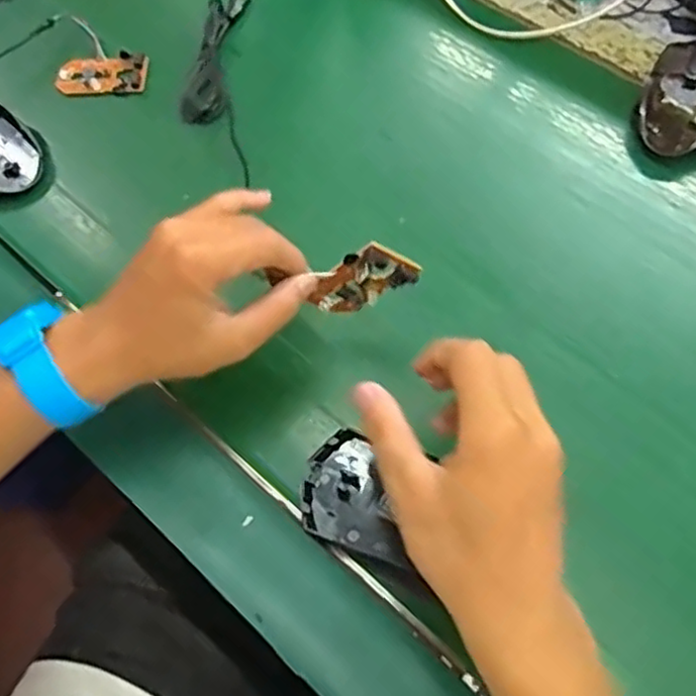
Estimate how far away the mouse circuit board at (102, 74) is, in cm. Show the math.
Opposite edges: (56, 76), (148, 73)
Real span ≈ 7.2 cm
Apparent span = √((148 − 56)² + (76 − 73)²) = 92 px
Focal length ≈ 680 px
Depth = focal length × real span / apparent span = 680 × 7.2 / 92 = 53.2 cm
